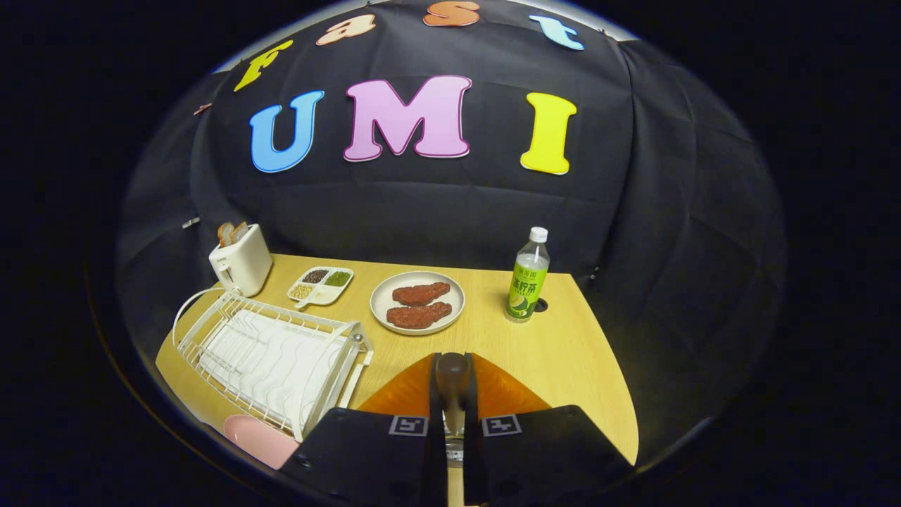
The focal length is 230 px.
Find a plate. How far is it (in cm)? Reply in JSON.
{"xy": [408, 279], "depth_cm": 51.1}
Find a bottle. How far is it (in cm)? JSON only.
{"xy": [533, 259], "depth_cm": 35.7}
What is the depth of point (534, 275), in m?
0.361
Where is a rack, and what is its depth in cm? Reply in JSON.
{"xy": [273, 354], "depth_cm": 29.0}
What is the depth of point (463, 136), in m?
0.506
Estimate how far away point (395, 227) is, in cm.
62.7
